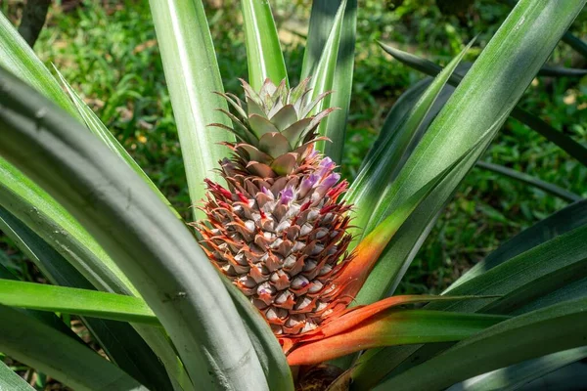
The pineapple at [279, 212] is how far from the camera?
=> Roughly 66.2 cm.
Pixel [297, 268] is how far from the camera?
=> Roughly 66.4 cm.
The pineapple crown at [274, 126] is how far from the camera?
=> Roughly 65.3 cm.
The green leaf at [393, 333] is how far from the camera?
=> Roughly 62.6 cm.
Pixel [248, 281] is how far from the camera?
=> Roughly 66.6 cm.
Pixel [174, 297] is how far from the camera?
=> Roughly 50.2 cm.
